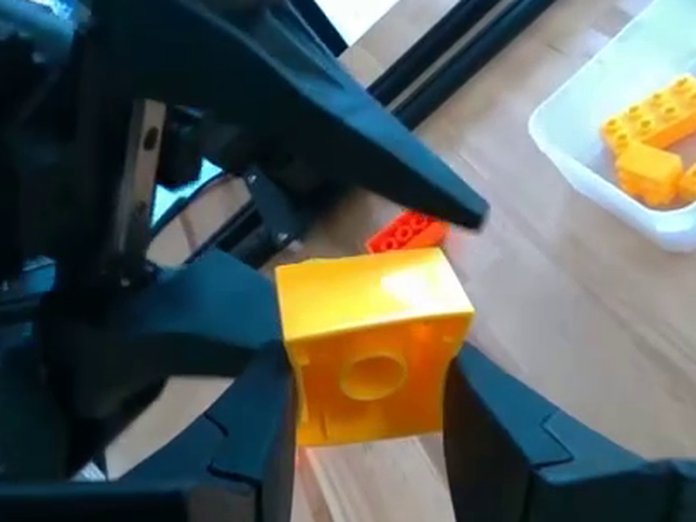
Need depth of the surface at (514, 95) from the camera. approx. 50.1 cm
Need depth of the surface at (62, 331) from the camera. approx. 13.7 cm
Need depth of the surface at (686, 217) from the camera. approx. 32.5 cm
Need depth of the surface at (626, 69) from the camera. approx. 42.5 cm
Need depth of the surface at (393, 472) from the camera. approx. 40.3 cm
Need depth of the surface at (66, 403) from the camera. approx. 14.2 cm
